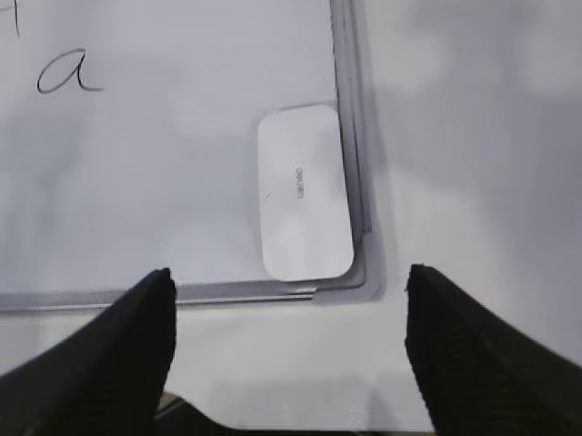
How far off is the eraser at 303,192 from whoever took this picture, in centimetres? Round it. around 31 centimetres
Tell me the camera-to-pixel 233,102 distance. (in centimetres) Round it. around 40 centimetres
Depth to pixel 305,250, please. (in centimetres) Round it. around 30 centimetres
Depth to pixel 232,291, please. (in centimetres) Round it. around 33 centimetres
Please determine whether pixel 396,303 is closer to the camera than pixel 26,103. yes
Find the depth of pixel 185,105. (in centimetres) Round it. around 41 centimetres
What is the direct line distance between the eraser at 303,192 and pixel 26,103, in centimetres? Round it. around 32 centimetres
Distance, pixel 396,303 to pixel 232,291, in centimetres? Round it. around 12 centimetres
